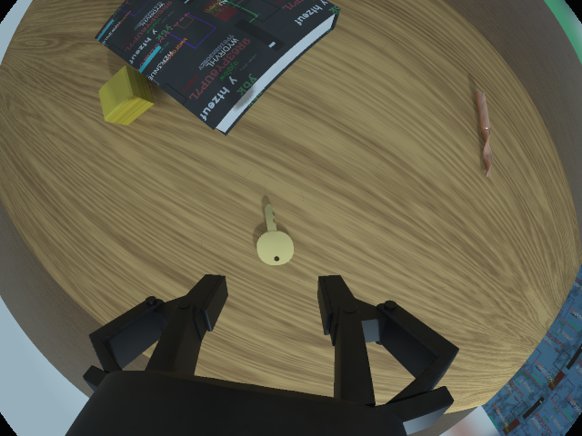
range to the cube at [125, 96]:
4.0 in
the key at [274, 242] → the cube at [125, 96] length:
5.9 in
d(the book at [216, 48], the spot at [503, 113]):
10.5 in
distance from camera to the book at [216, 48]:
4.0 in
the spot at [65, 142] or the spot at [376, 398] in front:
the spot at [65, 142]
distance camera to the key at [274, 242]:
6.0 in
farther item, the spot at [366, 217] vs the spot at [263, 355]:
the spot at [263, 355]
